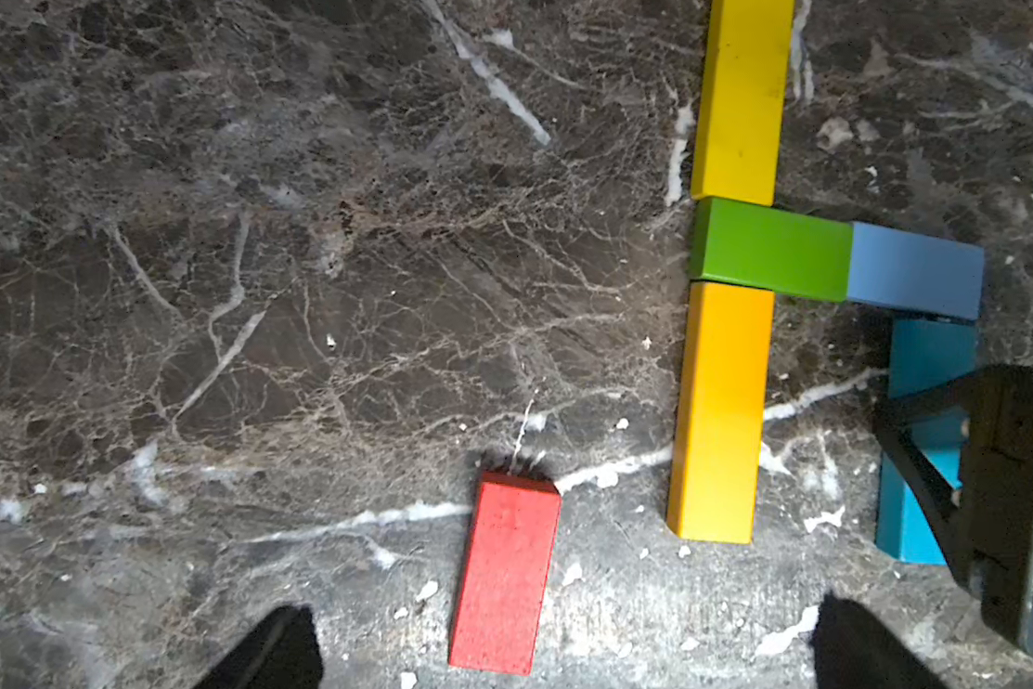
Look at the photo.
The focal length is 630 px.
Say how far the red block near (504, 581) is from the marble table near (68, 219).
7.6 inches
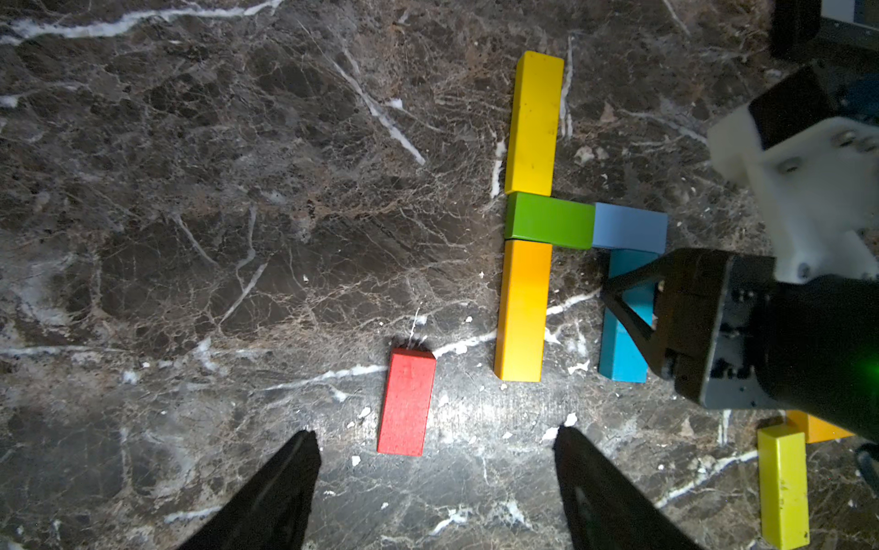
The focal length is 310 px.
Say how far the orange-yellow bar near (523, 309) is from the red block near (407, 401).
3.8 inches
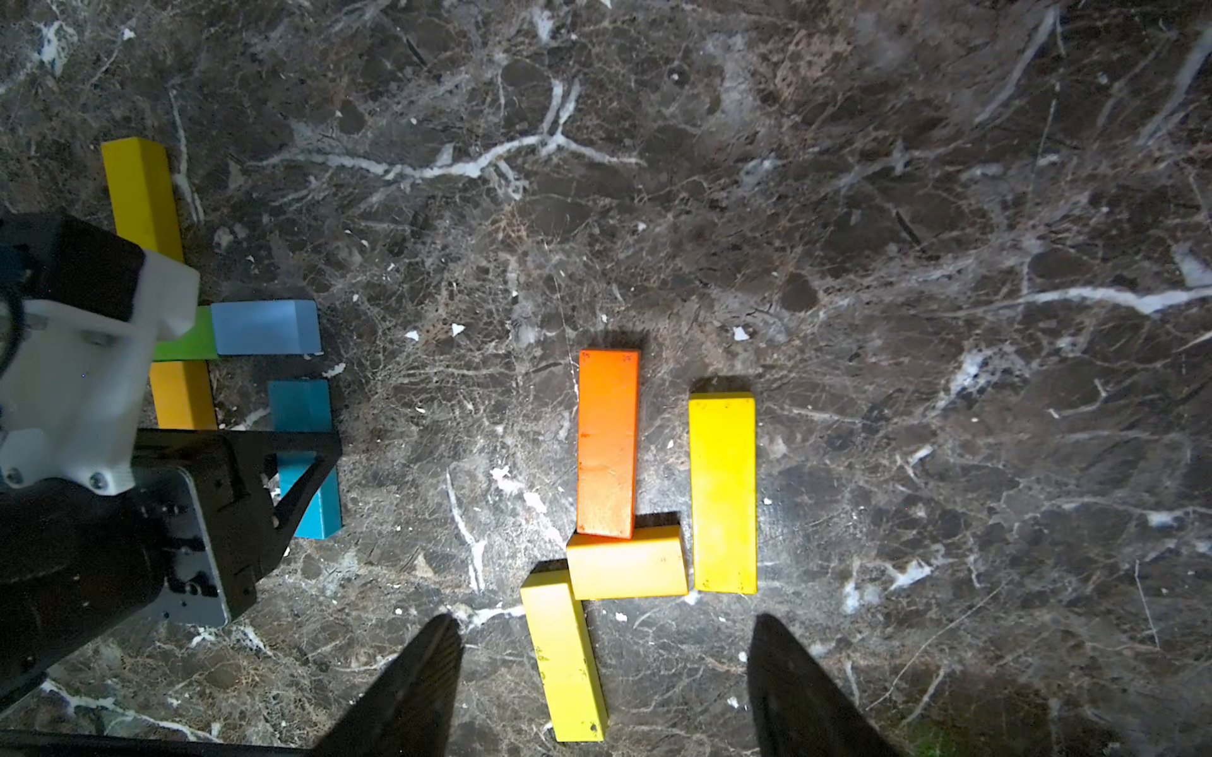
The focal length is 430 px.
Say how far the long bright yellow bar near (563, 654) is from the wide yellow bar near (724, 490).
4.9 inches
